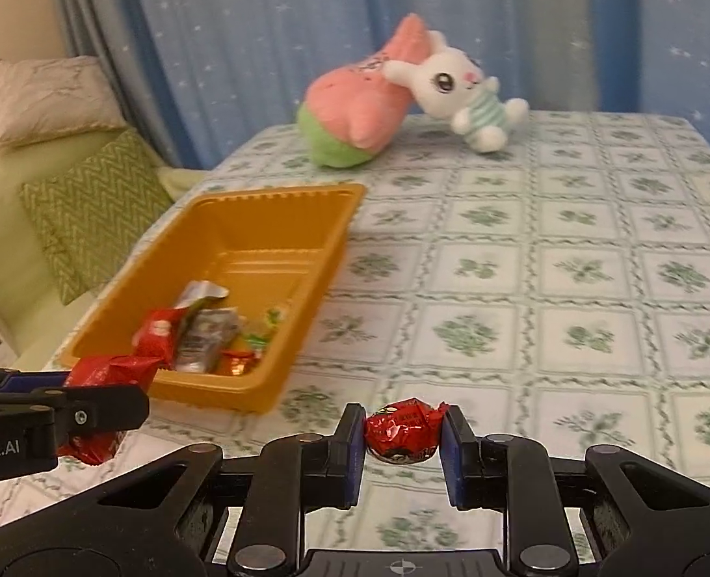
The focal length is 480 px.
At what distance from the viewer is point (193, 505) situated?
0.071m

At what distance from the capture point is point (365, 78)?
62.2 cm

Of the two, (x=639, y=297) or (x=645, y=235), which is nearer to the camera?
(x=639, y=297)

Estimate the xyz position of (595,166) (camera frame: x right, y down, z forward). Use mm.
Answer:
(307, -159, 559)

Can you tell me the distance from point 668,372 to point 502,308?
149 mm

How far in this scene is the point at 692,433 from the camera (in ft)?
0.844

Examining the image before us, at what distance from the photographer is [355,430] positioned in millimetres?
115

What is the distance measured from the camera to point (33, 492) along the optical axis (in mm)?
330

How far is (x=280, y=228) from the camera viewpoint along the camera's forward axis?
52.8 cm

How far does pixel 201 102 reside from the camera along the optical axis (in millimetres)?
1338

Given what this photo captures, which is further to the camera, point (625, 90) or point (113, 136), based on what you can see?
point (113, 136)

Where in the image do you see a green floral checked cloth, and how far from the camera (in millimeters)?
(599, 305), 372 millimeters

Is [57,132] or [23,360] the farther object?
[57,132]

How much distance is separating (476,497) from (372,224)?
466 millimetres

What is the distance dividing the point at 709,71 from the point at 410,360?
0.746 metres

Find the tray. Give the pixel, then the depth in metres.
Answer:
(313, 279), 0.374 metres

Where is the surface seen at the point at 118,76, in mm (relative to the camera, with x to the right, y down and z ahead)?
(-779, -681, 1335)

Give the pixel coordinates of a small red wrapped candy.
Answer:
[404, 427]

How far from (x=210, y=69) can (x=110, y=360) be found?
4.178ft

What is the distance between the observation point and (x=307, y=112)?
648 millimetres
